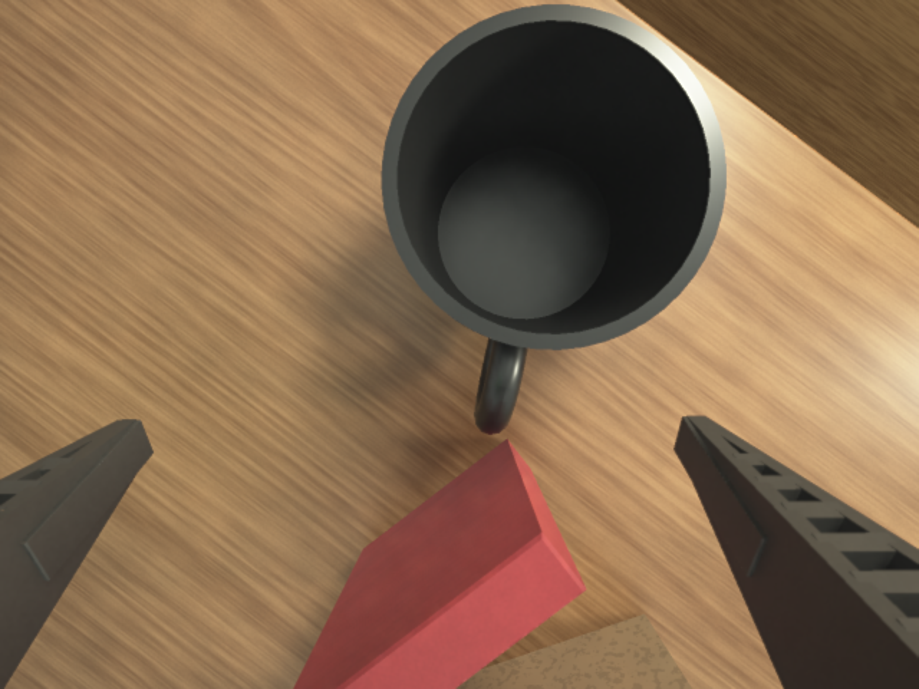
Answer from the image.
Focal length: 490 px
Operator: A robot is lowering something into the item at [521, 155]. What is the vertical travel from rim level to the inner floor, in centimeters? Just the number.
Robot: 6.4
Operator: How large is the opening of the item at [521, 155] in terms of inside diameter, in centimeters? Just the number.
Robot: 7.7
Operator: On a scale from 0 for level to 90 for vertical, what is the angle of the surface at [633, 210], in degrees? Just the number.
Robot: 82
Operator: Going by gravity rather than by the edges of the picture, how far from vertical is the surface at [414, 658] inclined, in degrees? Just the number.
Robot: 90
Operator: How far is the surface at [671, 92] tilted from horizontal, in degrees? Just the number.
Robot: 90
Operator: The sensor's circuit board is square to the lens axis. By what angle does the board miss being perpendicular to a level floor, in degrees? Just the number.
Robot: 89
